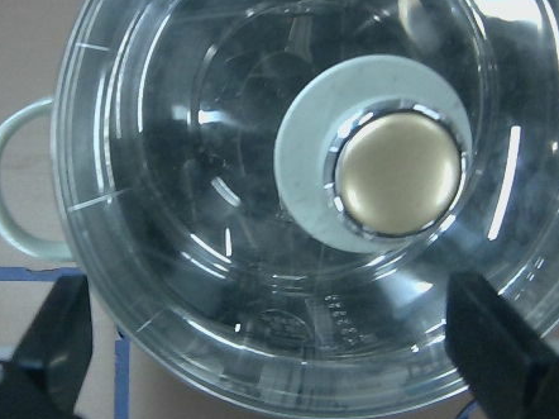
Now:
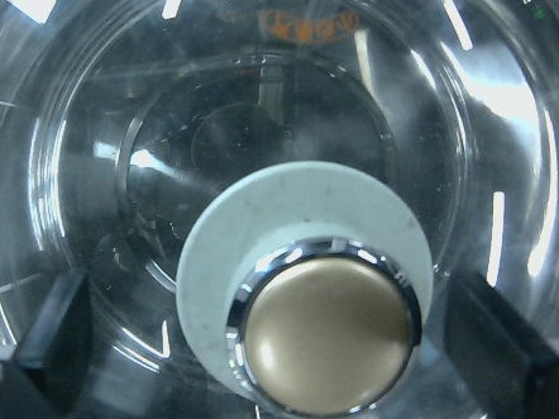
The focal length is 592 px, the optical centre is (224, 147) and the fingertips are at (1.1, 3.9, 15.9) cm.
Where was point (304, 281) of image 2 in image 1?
[382, 132]
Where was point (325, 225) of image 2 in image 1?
[395, 95]
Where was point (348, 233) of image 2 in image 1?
[413, 96]
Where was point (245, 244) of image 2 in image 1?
[332, 116]
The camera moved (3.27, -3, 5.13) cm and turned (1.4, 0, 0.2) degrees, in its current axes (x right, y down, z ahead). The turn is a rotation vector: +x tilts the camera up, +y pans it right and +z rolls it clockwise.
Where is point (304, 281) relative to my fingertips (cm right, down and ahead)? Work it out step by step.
Same point in image 1: (382, 132)
Lens distortion: small
Without the rotation = (382, 132) rotated by (-1.4, 0, -0.2) degrees = (382, 146)
Disparity in y = 146 - 281 = -135 px
Pixels from centre = 146 - 147 = -1 px
Depth = (focal length * move down - pixels from centre * move ahead) / disparity = (592 * (-3) - (-1) * 5.13) / (-135) = (-1776 - (-5.13)) / (-135) = -1770.87 / (-135) = 13.1 cm
Right of the camera = (x - centre x) * depth / focal length = (304 - 224) * 13.1 / 592 = 1.8 cm
Down from the camera = (y - centre y) * depth / focal length = (281 - 147) * 13.1 / 592 = 3.0 cm
Offset = (right, down, depth) - fingertips = (1.8, 3.0, 13.1) - (1.1, 3.9, 15.9) = (0.7, -0.9, -2.8) cm
Between the fingers? maybe
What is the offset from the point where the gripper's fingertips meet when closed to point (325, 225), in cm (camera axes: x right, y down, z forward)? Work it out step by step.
Same point in image 1: (395, 95)
Lens distortion: small
Without the rotation = (395, 95) rotated by (-1.4, 0, -0.2) degrees = (395, 109)
Disparity in y = 109 - 225 = -116 px
Pixels from centre = 109 - 147 = -38 px
Depth = (focal length * move down - pixels from centre * move ahead) / disparity = (592 * (-3) - (-38) * 5.13) / (-116) = (-1776 - (-194.94)) / (-116) = -1581.06 / (-116) = 13.6 cm
Right of the camera = (x - centre x) * depth / focal length = (325 - 224) * 13.6 / 592 = 2.3 cm
Down from the camera = (y - centre y) * depth / focal length = (225 - 147) * 13.6 / 592 = 1.8 cm
Offset = (right, down, depth) - fingertips = (2.3, 1.8, 13.6) - (1.1, 3.9, 15.9) = (1.2, -2.1, -2.3) cm
Between the fingers? no
